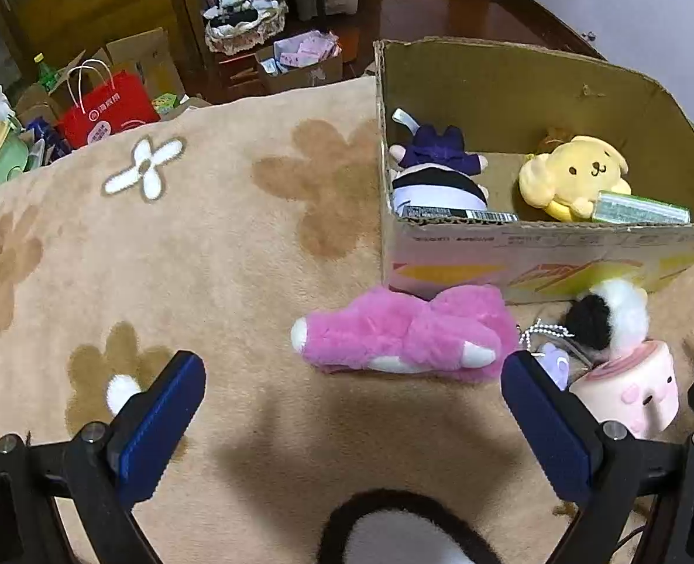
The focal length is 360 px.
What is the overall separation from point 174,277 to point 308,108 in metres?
0.201

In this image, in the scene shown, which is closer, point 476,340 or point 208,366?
point 476,340

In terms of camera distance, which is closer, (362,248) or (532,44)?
(362,248)

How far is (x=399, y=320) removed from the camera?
0.170 m

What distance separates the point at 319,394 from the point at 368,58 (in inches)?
46.33

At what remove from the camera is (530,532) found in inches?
6.60

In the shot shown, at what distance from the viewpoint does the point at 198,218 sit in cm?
27.2

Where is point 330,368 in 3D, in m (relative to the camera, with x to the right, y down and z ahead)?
(-0.010, 0.053, 0.217)

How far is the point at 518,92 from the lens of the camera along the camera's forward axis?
0.220 m

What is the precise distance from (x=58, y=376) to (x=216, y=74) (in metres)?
1.098

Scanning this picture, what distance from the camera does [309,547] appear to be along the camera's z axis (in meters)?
0.175

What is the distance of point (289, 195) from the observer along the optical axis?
0.903 feet

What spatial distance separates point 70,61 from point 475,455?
159.8 cm

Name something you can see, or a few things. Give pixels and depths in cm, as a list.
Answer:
- red bag (106, 116): 65.5 cm
- green packet (639, 209): 18.0 cm
- pink plush (406, 337): 16.6 cm
- purple-dressed doll (434, 168): 21.7 cm
- black-and-white pompom (610, 317): 18.1 cm
- cardboard box (534, 268): 17.4 cm

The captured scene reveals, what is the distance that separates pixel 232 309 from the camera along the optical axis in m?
0.239

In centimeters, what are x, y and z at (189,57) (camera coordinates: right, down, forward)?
(-56.6, -77.7, 100.5)

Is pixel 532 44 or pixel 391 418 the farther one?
pixel 532 44

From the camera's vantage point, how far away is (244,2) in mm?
849
